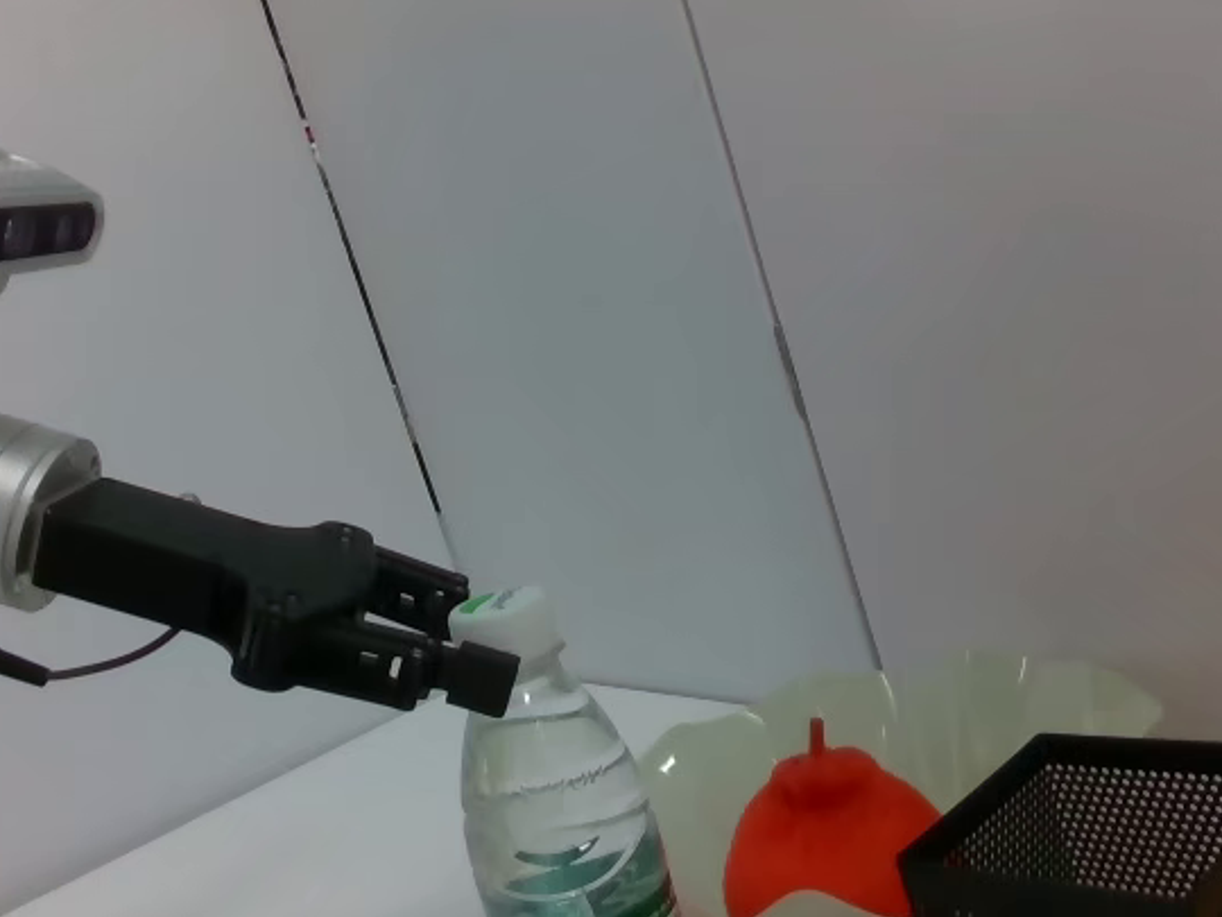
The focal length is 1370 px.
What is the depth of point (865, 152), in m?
0.575
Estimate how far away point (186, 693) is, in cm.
92.0
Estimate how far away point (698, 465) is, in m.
0.743
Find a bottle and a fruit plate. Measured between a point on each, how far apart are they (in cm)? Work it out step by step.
Bottle: pixel (566, 854), depth: about 41.2 cm
Fruit plate: pixel (944, 725), depth: about 58.6 cm
Offset in the image plane: about 16.6 cm
Depth offset = 58.6 - 41.2 = 17.4 cm
Total distance = sqrt(offset in the image plane^2 + depth offset^2) = sqrt(16.6^2 + 17.4^2) = 24.0 cm
